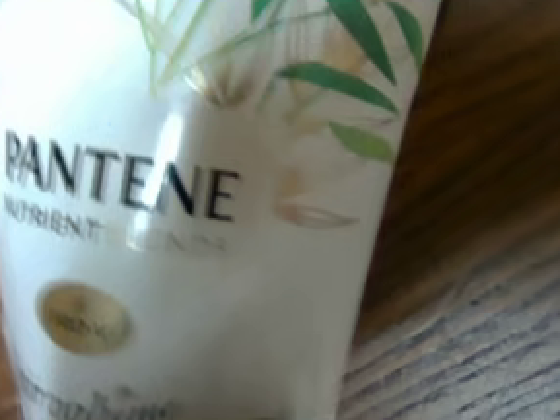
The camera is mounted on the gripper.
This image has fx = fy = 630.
Depth of the spot at pixel (67, 327) from the viewer? Reply in plain English. Looks like 3.6 in.
Depth of the spot at pixel (41, 209) from the viewer? Reply in plain English. Looks like 3.5 in.
Depth of the spot at pixel (360, 356) from the viewer? Reply in plain English. Looks like 4.3 in.
